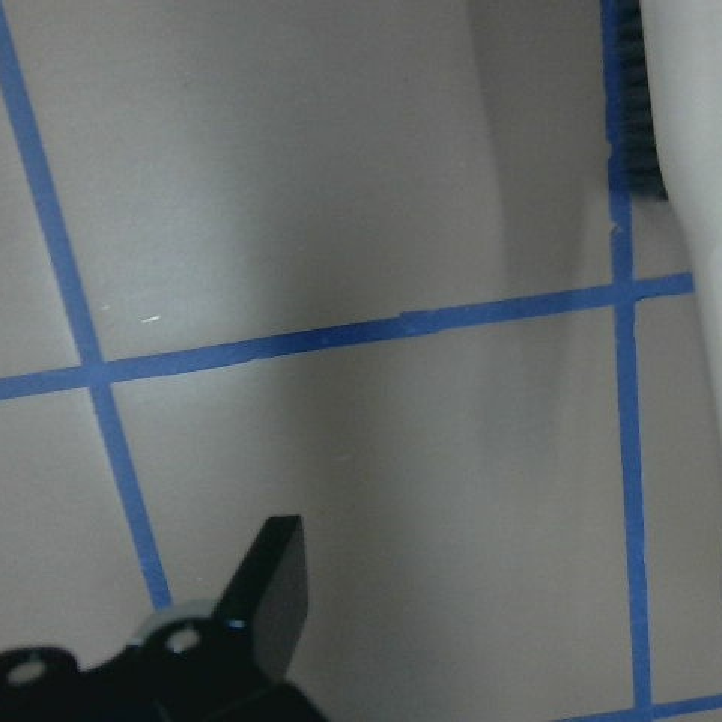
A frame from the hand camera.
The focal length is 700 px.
How far to the left or right of where the gripper is pointing is the white brush handle?
Answer: Roughly 6.6 cm right.
How much distance separates the camera from the white brush handle?
Answer: 23.6 cm.
Which vertical way does the arm shift, in its camera's picture, to aim straight at the white brush handle?
Answer: Go up to aim at the white brush handle.
